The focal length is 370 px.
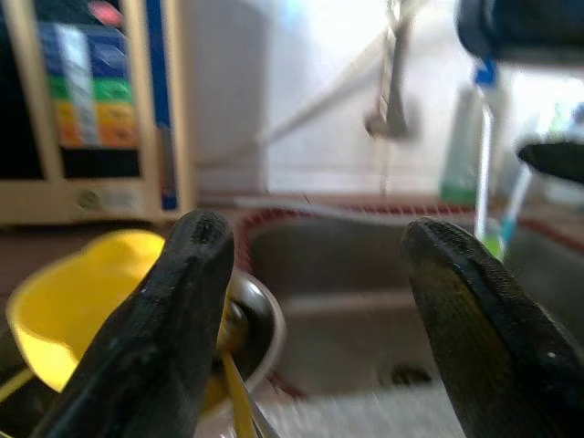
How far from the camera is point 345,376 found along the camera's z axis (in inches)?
17.43

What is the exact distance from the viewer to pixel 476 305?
0.068m

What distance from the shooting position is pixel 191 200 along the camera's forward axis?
0.388 meters

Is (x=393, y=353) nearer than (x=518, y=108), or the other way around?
(x=393, y=353)

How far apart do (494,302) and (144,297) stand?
0.204 feet

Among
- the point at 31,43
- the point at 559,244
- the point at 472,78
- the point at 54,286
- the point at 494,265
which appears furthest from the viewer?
the point at 472,78

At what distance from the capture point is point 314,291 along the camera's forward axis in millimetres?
525

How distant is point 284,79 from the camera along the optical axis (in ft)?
1.667

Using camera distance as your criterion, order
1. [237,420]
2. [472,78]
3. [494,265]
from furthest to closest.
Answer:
1. [472,78]
2. [237,420]
3. [494,265]

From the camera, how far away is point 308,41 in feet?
1.629

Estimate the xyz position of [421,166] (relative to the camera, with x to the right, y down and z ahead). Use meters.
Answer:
(0.204, -0.079, 0.592)

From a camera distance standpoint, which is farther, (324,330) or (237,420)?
(324,330)

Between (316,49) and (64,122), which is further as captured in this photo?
(316,49)

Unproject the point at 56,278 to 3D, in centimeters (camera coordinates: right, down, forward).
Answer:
(-13.6, 3.6, 20.7)

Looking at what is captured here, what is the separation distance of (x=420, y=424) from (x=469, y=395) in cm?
11.0

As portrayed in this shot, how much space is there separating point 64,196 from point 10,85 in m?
0.102

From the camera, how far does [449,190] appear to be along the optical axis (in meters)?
0.563

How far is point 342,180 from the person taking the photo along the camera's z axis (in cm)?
57.6

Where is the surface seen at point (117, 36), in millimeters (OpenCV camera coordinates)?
(-152, -154, 312)

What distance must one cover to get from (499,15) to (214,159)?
0.430 meters

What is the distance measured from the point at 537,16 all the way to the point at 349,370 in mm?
520

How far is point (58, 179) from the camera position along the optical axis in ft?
1.120
